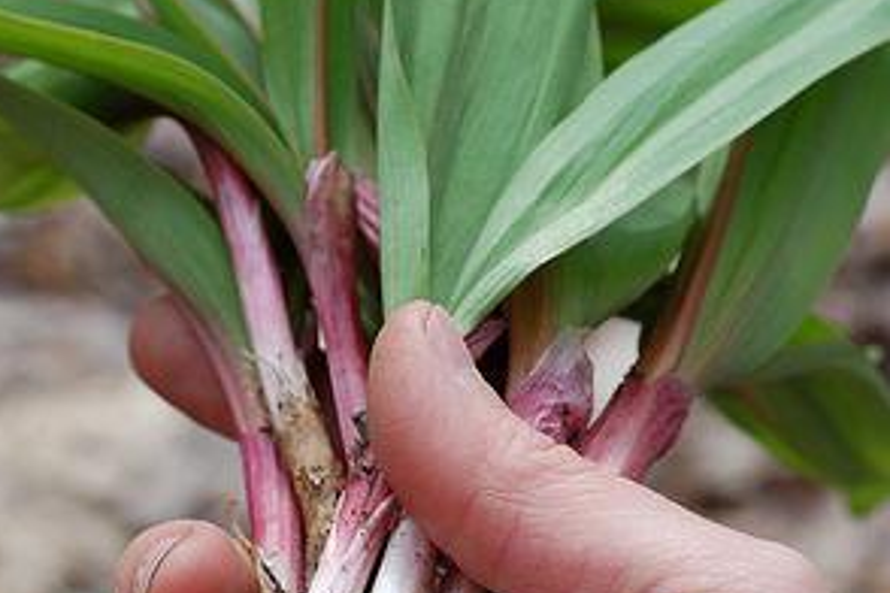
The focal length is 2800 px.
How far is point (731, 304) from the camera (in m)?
0.415
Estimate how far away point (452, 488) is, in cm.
37.6
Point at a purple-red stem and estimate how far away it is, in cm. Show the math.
Position in the image: (337, 294)
Endpoints: (322, 158), (355, 461)
Span in pixels = sqrt((355 - 322)^2 + (461 - 158)^2) = 305 px
Actual span ≈ 4.5 cm
Distance from the camera = focal length * actual span / span in pixels = 2800 * 4.5 / 305 = 41.3 cm
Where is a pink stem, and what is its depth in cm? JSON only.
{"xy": [255, 464], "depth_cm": 41.0}
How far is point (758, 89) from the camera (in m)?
0.393
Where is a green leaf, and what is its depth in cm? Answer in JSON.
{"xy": [119, 189], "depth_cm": 42.8}
